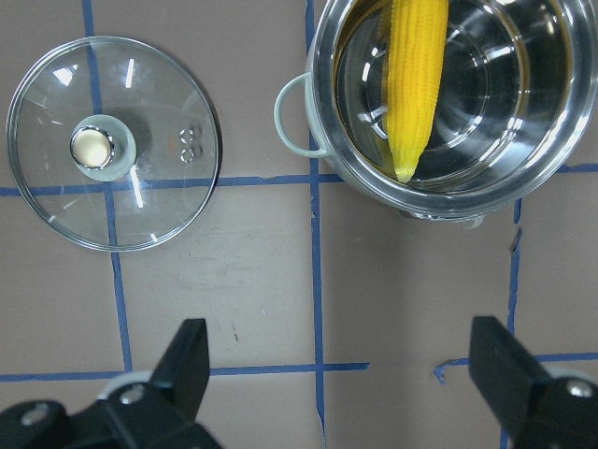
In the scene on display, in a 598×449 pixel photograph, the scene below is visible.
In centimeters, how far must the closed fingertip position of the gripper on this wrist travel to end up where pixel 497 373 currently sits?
5.6

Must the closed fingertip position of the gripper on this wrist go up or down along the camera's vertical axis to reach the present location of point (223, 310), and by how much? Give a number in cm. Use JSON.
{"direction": "down", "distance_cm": 6.8}

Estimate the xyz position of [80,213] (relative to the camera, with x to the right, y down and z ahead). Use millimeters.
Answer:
(-263, -11, 509)

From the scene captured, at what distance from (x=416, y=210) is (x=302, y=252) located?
0.683 feet

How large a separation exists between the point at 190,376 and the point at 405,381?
0.486m

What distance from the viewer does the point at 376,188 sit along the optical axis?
33.9 cm

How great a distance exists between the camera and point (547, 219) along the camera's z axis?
516mm

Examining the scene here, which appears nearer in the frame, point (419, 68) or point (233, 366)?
point (419, 68)

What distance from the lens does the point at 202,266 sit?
1.717 feet

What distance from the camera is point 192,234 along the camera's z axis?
0.516 metres

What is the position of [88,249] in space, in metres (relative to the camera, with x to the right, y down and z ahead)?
(-0.259, 0.031, 0.517)

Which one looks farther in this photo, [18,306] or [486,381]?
[18,306]

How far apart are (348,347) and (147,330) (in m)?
0.250

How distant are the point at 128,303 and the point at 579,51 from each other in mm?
525

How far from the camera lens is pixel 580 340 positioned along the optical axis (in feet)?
1.792

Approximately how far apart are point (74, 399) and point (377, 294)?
406mm

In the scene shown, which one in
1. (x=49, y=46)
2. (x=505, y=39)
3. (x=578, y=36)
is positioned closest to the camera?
(x=578, y=36)

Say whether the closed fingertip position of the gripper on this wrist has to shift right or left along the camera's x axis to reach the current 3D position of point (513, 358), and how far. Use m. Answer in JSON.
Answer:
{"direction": "right", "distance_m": 0.043}

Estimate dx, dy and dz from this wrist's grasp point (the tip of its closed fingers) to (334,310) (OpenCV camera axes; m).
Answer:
(0.023, 0.068, 0.376)

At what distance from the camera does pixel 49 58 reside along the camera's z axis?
0.473m

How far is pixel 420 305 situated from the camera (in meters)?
0.535

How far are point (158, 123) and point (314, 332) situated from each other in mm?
308

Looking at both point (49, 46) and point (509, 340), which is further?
point (49, 46)

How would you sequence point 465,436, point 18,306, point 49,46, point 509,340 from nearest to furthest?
point 509,340 < point 49,46 < point 18,306 < point 465,436

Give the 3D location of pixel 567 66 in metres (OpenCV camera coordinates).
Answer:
(0.209, -0.125, 0.349)

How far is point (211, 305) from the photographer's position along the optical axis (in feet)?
1.748

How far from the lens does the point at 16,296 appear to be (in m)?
0.527
